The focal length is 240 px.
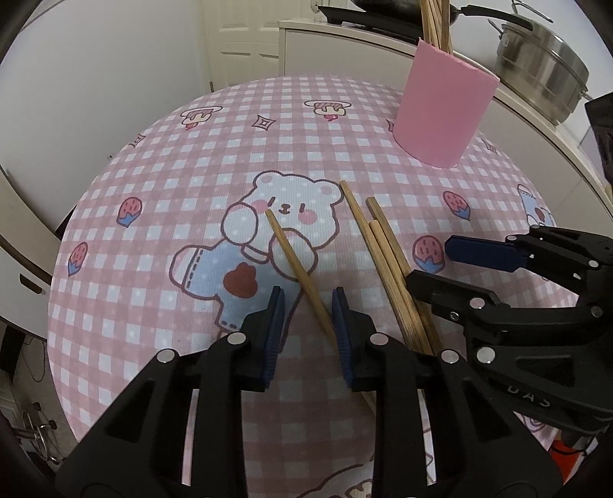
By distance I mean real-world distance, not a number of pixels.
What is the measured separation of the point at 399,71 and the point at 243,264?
17.90 inches

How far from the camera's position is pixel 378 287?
131mm

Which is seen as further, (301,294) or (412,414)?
(301,294)

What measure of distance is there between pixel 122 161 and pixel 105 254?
0.380 ft

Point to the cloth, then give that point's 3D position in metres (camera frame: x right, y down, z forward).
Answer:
[191,153], at (-0.106, -0.074, 0.187)

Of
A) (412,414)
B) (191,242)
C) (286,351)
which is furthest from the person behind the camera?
(191,242)

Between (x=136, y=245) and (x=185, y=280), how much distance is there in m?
0.052

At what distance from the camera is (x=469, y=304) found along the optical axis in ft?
0.266

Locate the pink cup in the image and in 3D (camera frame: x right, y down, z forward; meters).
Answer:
(440, 115), at (0.109, -0.100, 0.156)

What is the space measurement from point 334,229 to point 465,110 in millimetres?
148

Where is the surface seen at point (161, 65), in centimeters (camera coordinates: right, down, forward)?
(-86.9, -100.5, 91.6)

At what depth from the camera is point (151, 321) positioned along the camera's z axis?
4.32 inches

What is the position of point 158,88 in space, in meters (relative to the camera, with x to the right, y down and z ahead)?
(-0.907, -0.891, 1.009)

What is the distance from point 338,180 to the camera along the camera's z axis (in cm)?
17.5

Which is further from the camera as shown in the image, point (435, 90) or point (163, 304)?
point (435, 90)

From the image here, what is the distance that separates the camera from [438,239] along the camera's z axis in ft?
0.499

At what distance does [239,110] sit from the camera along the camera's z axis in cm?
23.1

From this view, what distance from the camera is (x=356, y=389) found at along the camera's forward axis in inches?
2.60

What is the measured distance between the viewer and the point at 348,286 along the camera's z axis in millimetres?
131
